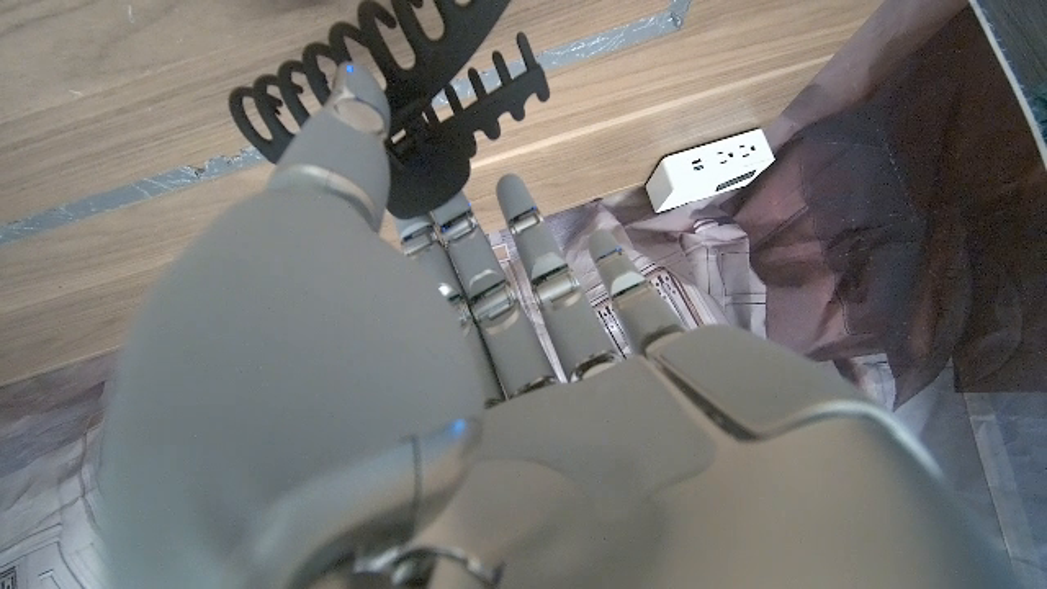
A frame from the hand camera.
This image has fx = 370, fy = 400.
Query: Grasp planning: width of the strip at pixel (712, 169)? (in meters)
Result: 0.068 m.
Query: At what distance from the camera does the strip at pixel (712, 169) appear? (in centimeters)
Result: 47.2 cm.
